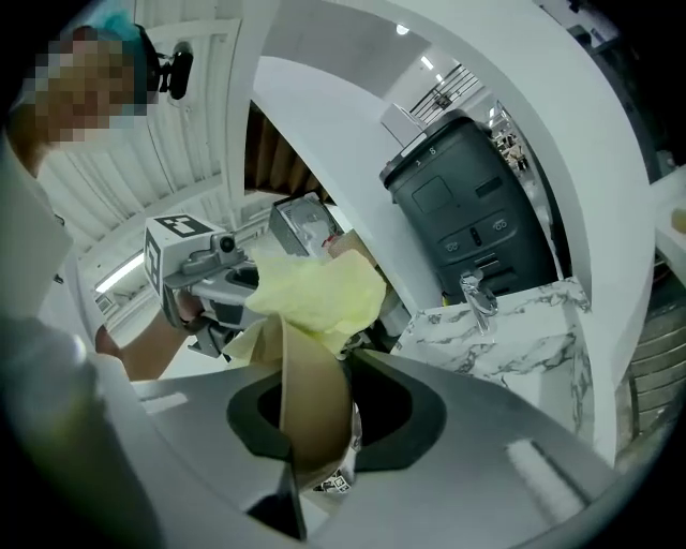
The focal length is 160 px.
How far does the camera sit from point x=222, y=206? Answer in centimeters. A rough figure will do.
I'd estimate 211 cm.
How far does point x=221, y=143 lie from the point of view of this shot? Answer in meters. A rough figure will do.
1.12 m or so.
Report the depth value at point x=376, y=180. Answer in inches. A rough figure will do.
Looks like 41 in.
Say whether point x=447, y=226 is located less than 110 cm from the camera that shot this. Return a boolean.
True
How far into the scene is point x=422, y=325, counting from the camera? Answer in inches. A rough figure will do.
I'd estimate 18 in.
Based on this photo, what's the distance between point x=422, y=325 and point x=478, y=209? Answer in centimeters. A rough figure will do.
52 cm
